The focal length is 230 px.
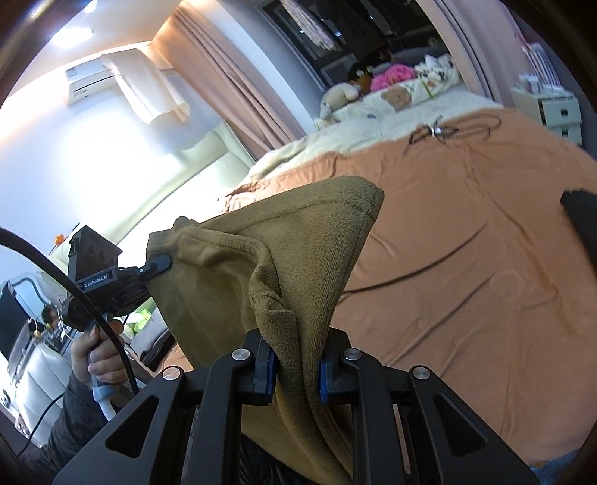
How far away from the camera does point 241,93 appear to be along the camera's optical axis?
4.980 ft

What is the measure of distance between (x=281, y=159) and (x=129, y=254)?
1040mm

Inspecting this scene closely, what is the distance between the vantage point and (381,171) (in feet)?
2.164

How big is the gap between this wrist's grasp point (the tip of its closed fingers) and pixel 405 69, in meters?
1.785

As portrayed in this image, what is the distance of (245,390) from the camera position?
67 millimetres

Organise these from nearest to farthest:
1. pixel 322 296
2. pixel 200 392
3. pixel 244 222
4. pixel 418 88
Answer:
1. pixel 200 392
2. pixel 322 296
3. pixel 244 222
4. pixel 418 88

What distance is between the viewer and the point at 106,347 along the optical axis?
17.9 cm

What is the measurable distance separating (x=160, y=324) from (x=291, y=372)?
2.384 ft

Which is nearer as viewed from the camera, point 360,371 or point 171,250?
point 360,371

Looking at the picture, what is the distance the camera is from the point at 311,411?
0.270 feet

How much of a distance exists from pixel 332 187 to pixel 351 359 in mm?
74

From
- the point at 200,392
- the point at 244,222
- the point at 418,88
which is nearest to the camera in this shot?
the point at 200,392

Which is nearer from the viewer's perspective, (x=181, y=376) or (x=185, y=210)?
(x=181, y=376)

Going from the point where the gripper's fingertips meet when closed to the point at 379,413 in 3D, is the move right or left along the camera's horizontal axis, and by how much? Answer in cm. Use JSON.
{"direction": "right", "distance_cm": 2.1}

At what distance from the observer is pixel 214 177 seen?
171.6cm

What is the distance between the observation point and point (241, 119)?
5.480 feet

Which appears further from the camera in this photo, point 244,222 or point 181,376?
point 244,222

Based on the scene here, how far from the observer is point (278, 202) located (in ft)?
0.411

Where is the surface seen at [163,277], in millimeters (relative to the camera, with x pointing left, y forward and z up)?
(106, 171, -19)

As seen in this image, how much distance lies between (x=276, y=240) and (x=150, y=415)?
96 mm

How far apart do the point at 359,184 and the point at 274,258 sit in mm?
53

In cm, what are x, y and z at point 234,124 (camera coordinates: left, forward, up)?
(50.5, 171.7, 105.8)

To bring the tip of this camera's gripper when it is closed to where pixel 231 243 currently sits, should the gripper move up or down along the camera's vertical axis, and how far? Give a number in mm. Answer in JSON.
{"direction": "up", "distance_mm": 42}

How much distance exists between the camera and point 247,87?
1.482 metres

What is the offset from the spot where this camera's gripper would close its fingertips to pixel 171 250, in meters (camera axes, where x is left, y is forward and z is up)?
(0.101, 0.045, 0.040)

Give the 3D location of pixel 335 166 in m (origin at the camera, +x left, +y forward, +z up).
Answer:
(-0.162, 0.933, 0.361)

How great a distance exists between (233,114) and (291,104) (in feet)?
1.558
